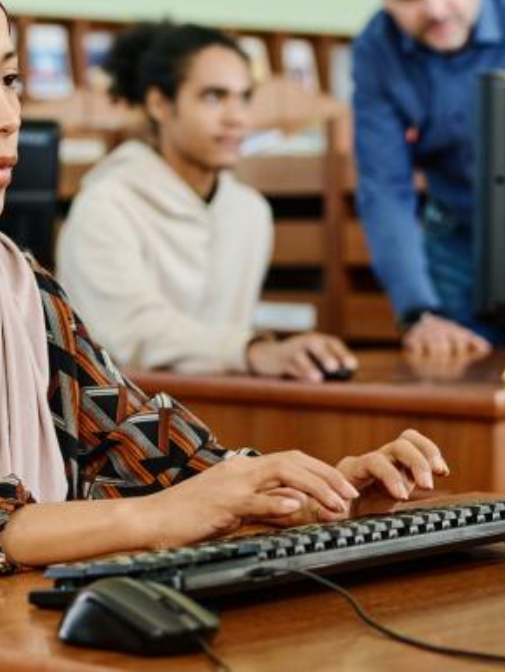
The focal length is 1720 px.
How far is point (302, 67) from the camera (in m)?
8.031
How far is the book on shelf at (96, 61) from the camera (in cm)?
720.7
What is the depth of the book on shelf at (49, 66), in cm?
714.5
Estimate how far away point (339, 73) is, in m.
8.125
